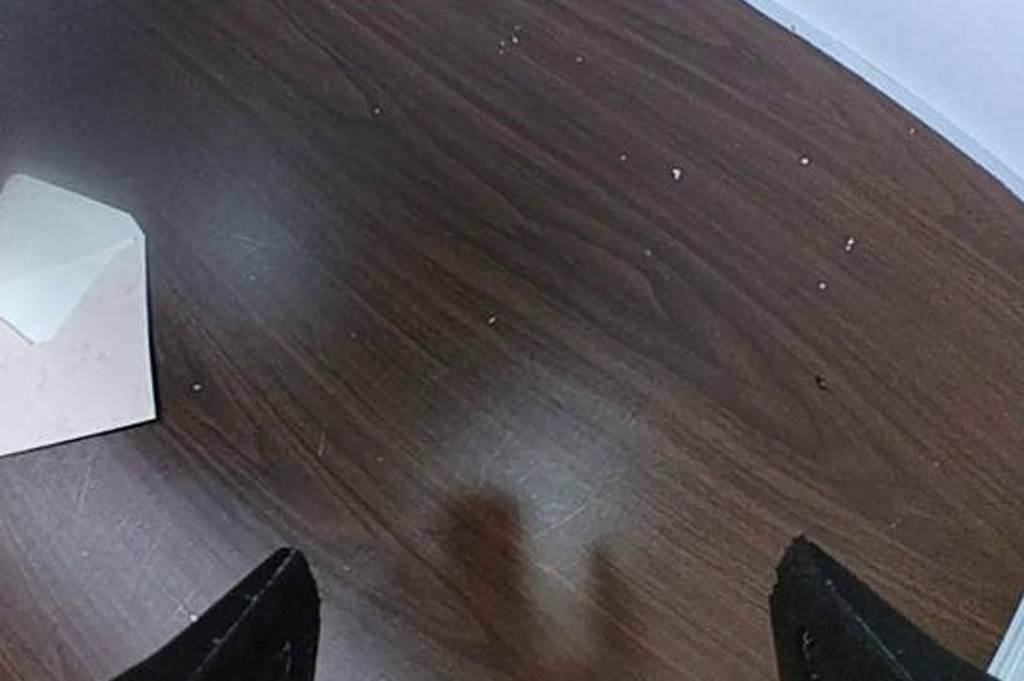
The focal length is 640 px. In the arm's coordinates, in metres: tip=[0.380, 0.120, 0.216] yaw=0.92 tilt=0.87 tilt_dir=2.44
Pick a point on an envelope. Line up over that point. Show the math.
Envelope: at (51, 279)
Spot straight below the gripper: (525, 558)
Error right in the picture: about -0.295 m
Error up in the picture: about 0.136 m
Picture right, in the arm's axes = (cos(yaw), sin(yaw)) = (cos(0.92), sin(0.92)) = (0.606, 0.796)
Picture up, in the arm's axes = (-sin(yaw), cos(yaw)) = (-0.796, 0.606)
Move = error right * picture right + error up * picture up = -0.295 * (0.606, 0.796) + 0.136 * (-0.796, 0.606) = (-0.287, -0.152) m
New position = tip + move = (0.380, 0.120) + (-0.287, -0.152) = (0.093, -0.032) m
Length of the move = sqrt((-0.287)^2 + (-0.152)^2) = 0.325 m
Lined up already (within 0.02 m)? 0.325 >= 0.02, so no
